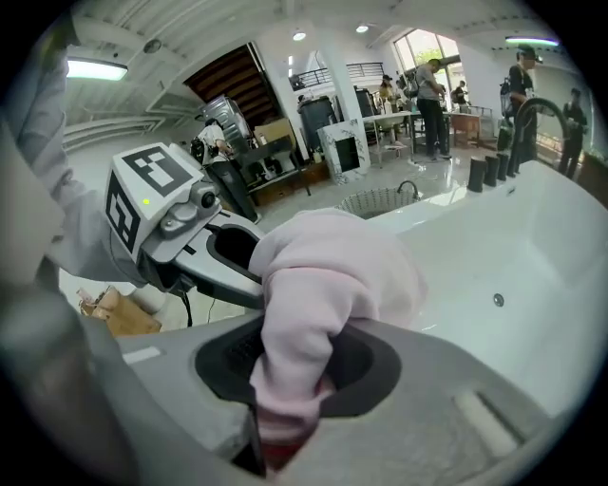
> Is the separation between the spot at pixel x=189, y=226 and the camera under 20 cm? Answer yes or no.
yes
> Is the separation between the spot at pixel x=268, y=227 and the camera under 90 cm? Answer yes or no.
no
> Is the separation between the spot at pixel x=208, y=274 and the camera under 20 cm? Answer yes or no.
yes
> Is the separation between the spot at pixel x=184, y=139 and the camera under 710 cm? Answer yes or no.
yes
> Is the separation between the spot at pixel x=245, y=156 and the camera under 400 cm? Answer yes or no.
yes
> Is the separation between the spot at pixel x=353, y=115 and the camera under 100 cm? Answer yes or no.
no
